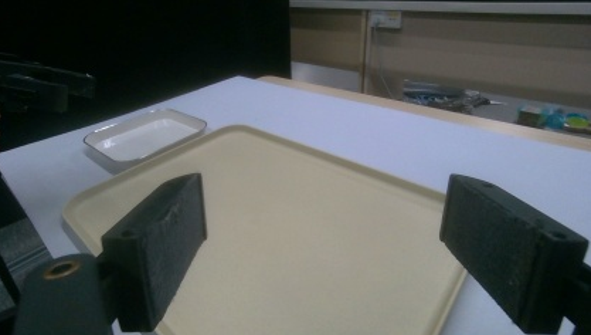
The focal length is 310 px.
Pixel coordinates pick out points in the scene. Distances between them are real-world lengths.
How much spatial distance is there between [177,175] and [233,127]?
13.0 cm

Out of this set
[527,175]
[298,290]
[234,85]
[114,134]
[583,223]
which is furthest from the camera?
[234,85]

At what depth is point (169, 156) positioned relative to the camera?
0.44 meters

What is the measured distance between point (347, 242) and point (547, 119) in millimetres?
2102

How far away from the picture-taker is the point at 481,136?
0.47 m

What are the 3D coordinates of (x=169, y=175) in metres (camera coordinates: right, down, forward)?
(-0.168, 0.010, 0.409)

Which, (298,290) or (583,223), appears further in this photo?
(583,223)

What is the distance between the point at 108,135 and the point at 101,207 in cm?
20.8

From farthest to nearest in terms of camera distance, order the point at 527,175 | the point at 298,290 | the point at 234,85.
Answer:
the point at 234,85 → the point at 527,175 → the point at 298,290

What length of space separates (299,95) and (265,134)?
20.3 centimetres

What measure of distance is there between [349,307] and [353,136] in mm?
289

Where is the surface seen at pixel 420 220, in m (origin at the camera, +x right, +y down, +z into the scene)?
(0.127, 0.054, 0.312)

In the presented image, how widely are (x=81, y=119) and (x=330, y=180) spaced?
1.904ft

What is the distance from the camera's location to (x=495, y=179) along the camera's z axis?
37.8cm

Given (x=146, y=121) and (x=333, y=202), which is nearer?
(x=333, y=202)

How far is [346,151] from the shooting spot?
1.468 feet

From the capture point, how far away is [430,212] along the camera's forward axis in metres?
0.32

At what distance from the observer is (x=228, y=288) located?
0.26m

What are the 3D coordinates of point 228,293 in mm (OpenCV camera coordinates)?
(-56, 107, 261)

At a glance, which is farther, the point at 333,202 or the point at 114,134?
the point at 114,134

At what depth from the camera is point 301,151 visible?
441 millimetres

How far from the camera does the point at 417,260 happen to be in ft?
0.89

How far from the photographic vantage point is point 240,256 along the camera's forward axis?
292 millimetres
